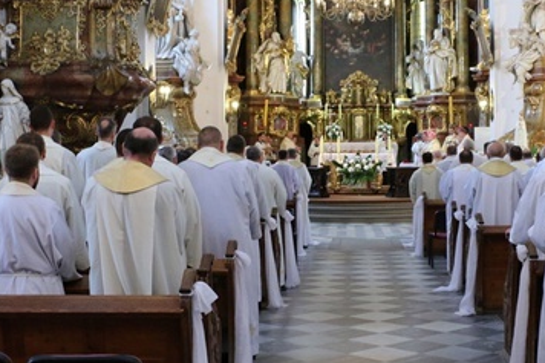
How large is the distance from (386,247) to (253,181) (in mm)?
7434

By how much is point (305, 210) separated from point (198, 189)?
325 inches

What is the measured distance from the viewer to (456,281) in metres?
11.7

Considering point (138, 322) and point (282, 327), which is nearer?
point (138, 322)

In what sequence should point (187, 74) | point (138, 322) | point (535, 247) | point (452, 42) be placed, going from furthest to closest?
1. point (452, 42)
2. point (187, 74)
3. point (535, 247)
4. point (138, 322)

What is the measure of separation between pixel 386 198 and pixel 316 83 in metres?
6.96

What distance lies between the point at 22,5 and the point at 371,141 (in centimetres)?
1906

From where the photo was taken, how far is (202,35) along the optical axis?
25.6 m

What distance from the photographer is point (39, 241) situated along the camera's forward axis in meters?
5.87

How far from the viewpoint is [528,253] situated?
22.6 feet

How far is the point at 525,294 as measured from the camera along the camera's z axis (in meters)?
7.00

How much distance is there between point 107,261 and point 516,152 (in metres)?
7.26

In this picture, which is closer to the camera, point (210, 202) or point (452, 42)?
point (210, 202)

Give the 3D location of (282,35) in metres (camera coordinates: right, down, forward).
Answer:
(0.30, -4.20, 30.76)

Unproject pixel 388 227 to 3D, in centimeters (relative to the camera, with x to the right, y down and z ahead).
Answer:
(237, 94, 2160)

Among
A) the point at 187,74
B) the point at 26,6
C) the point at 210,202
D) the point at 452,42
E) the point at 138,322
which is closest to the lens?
the point at 138,322

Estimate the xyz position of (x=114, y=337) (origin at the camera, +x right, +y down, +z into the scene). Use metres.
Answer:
(-0.79, 0.79, 5.47)

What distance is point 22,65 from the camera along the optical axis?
38.9ft

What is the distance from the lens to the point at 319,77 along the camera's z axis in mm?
31372

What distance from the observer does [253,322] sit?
8.41 m

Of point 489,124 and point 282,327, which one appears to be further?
point 489,124

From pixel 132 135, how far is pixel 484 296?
16.9 feet

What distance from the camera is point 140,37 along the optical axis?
1798cm
